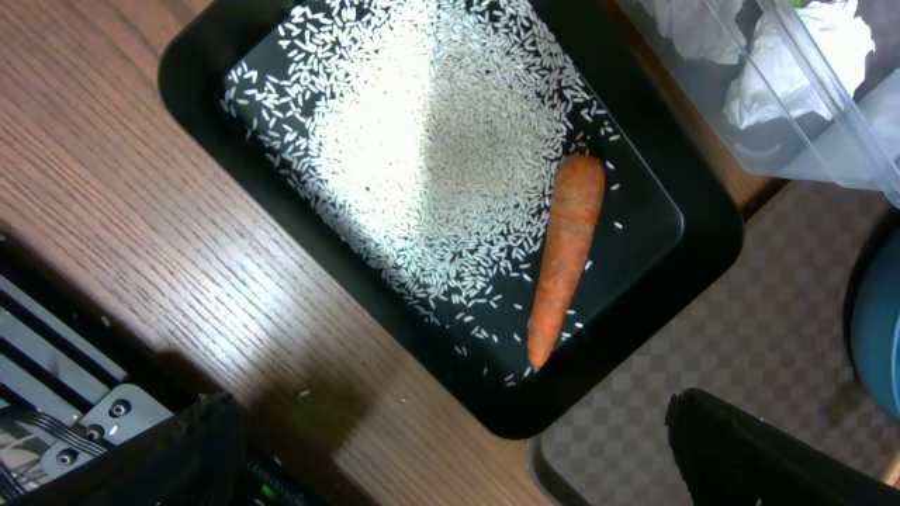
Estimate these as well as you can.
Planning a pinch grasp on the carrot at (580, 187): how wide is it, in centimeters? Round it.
Looks like 2 cm.

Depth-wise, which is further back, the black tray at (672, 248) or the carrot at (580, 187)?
The black tray is more distant.

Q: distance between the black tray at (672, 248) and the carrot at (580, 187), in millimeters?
The distance is about 89 mm.

